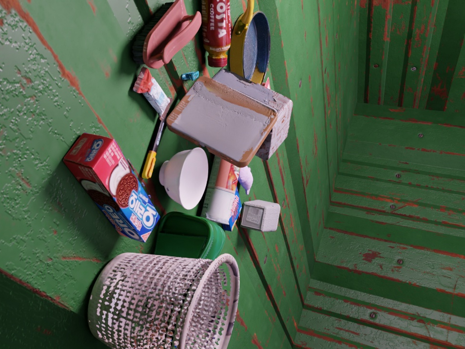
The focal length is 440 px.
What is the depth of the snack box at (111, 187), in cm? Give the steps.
Opposite edges: (77, 138), (150, 233)
Physical size across the line of sight ~ 18.3 cm
Size in pixels = sqrt((150 - 77)**2 + (233 - 138)**2) = 120 px
Distance = focal length * physical size / size in pixels = 440 * 18.3 / 120 = 67.1 cm
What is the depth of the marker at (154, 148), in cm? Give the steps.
Opposite edges: (161, 118), (145, 179)
Physical size across the line of sight ~ 11.3 cm
Size in pixels = sqrt((161 - 145)**2 + (179 - 118)**2) = 63 px
Distance = focal length * physical size / size in pixels = 440 * 11.3 / 63 = 78.9 cm
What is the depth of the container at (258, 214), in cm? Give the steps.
Opposite edges: (241, 215), (279, 215)
Physical size across the line of sight ~ 11.7 cm
Size in pixels = 279 - 241 = 38 px
Distance = focal length * physical size / size in pixels = 440 * 11.7 / 38 = 135.5 cm
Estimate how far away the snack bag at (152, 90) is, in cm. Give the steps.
Opposite edges: (137, 76), (168, 109)
Physical size across the line of sight ~ 7.9 cm
Size in pixels = sqrt((168 - 137)**2 + (109 - 76)**2) = 45 px
Distance = focal length * physical size / size in pixels = 440 * 7.9 / 45 = 77.2 cm
